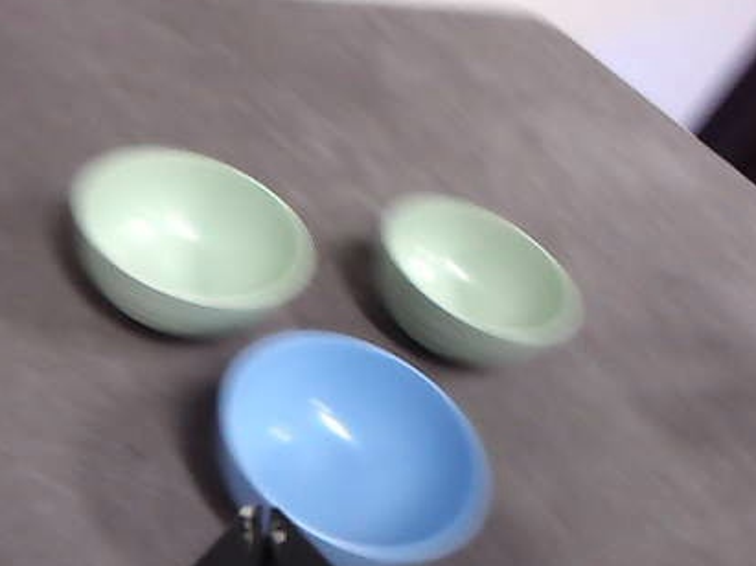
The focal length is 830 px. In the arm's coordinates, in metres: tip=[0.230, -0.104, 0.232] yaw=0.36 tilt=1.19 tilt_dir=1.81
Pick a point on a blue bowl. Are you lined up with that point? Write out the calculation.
Blue bowl: at (354, 445)
Going straight down, the gripper lands: below the picture
Error right in the picture ≈ 0.118 m
Error up in the picture ≈ 0.231 m
Picture right, in the arm's axes = (cos(yaw), sin(yaw)) = (cos(0.36), sin(0.36)) = (0.936, 0.352)
Picture up, in the arm's axes = (-sin(yaw), cos(yaw)) = (-0.352, 0.936)
Move = error right × picture right + error up × picture up = 0.118 × (0.936, 0.352) + 0.231 × (-0.352, 0.936) = (0.029, 0.258) m
Goal = tip + move = (0.230, -0.104) + (0.029, 0.258) = (0.259, 0.154) m
Distance to move = √(0.029² + 0.258²) = 0.260 m
Lined up (within 0.02 m)? 0.260 ≥ 0.02, so no
